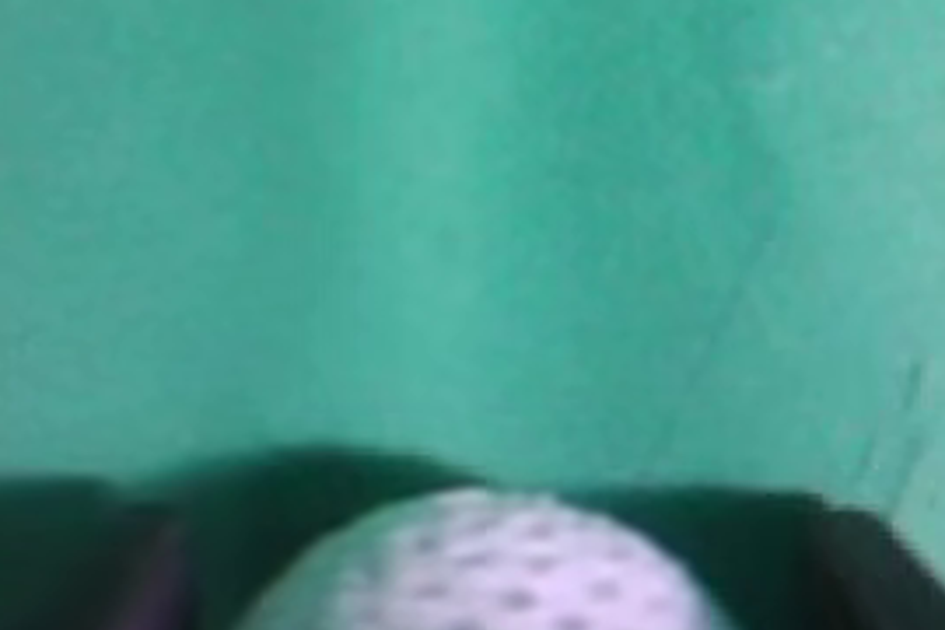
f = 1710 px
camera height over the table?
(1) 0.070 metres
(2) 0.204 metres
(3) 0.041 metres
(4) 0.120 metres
(4)

